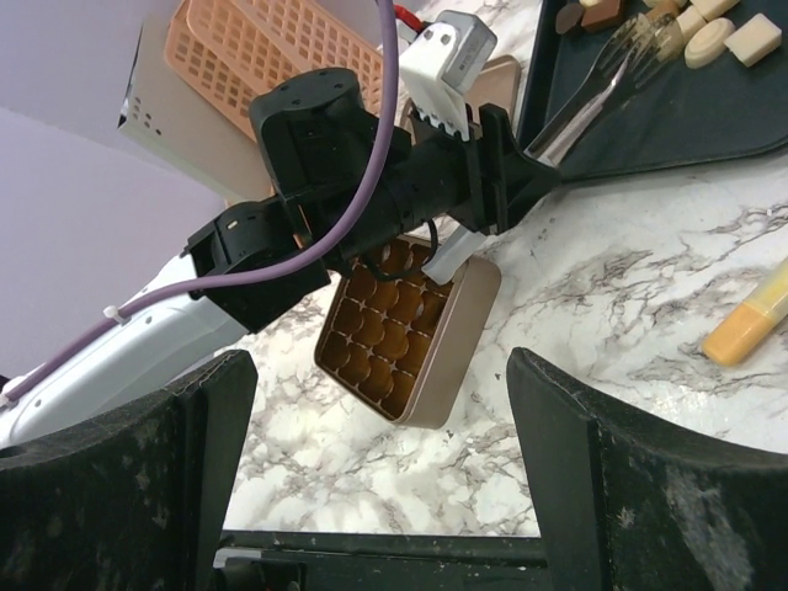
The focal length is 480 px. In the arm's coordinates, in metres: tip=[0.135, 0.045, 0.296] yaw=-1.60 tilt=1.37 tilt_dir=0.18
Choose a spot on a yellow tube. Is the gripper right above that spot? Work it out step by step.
Yellow tube: at (756, 317)
Going straight down, the gripper lands at: (691, 440)
Error right in the picture: about 0.060 m
Error up in the picture: about 0.069 m
Picture right, in the arm's axes = (cos(yaw), sin(yaw)) = (cos(-1.60), sin(-1.60)) = (-0.029, -1.000)
Picture up, in the arm's axes = (-sin(yaw), cos(yaw)) = (1.000, -0.029)
Move = error right * picture right + error up * picture up = 0.060 * (-0.029, -1.000) + 0.069 * (1.000, -0.029) = (0.067, -0.062) m
New position = tip + move = (0.135, 0.045) + (0.067, -0.062) = (0.202, -0.017) m
Distance to move = sqrt(0.067^2 + (-0.062)^2) = 0.091 m
Lined up (within 0.02 m)? 0.091 >= 0.02, so no
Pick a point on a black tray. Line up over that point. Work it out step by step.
Black tray: at (718, 111)
Going straight down, the gripper lands at: (691, 440)
Error right in the picture: about 0.077 m
Error up in the picture: about 0.239 m
Picture right, in the arm's axes = (cos(yaw), sin(yaw)) = (cos(-1.60), sin(-1.60)) = (-0.029, -1.000)
Picture up, in the arm's axes = (-sin(yaw), cos(yaw)) = (1.000, -0.029)
Move = error right * picture right + error up * picture up = 0.077 * (-0.029, -1.000) + 0.239 * (1.000, -0.029) = (0.237, -0.084) m
New position = tip + move = (0.135, 0.045) + (0.237, -0.084) = (0.372, -0.039) m
Distance to move = sqrt(0.237^2 + (-0.084)^2) = 0.251 m
Lined up already (within 0.02 m)? 0.251 >= 0.02, so no
